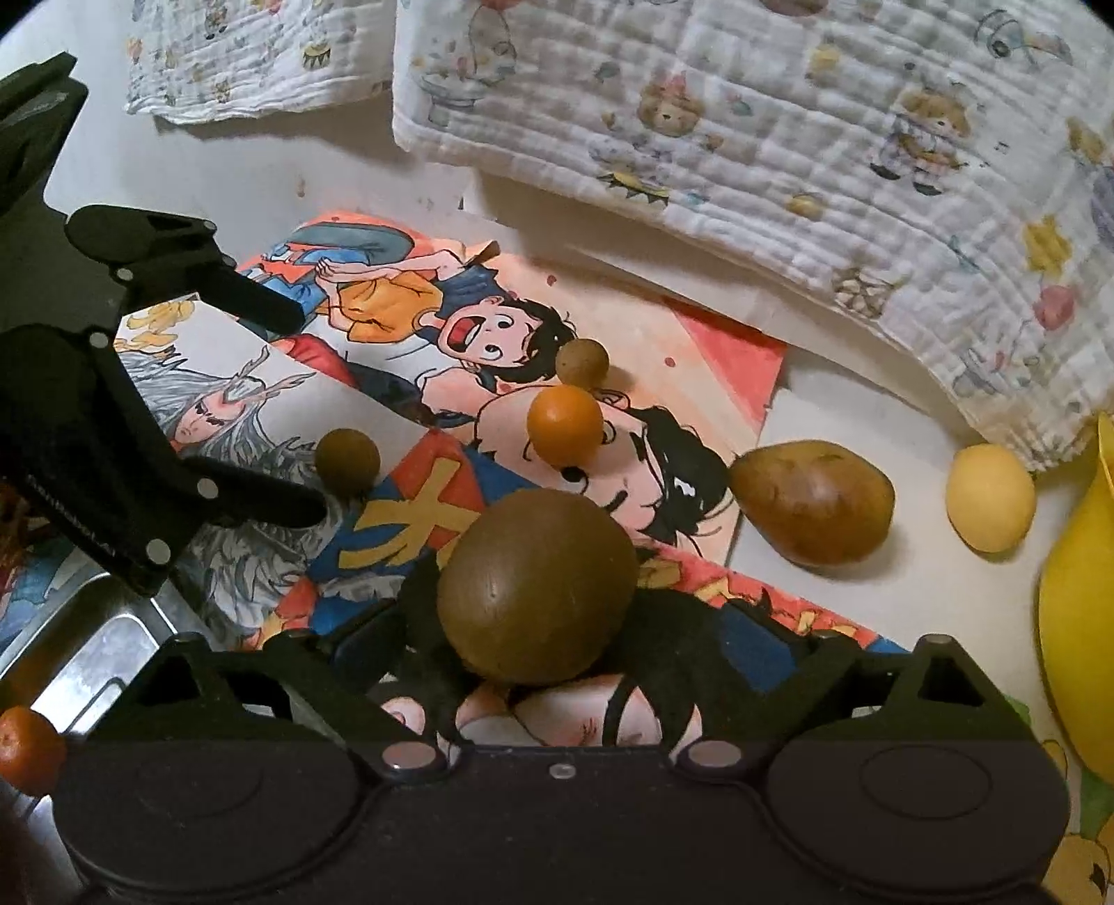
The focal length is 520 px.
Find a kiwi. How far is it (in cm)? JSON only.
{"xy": [535, 589], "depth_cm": 14.2}
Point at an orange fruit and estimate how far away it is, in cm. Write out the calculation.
Location: (562, 419)
Edge pixels: (558, 385), (571, 465)
Apparent size = sqrt((571 - 558)^2 + (465 - 385)^2) = 81 px
Real size: about 3.5 cm
Distance from the camera = focal length * real size / apparent size = 520 * 3.5 / 81 = 22.5 cm
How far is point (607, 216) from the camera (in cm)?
25.7
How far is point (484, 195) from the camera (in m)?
0.28
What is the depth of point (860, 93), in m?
0.15
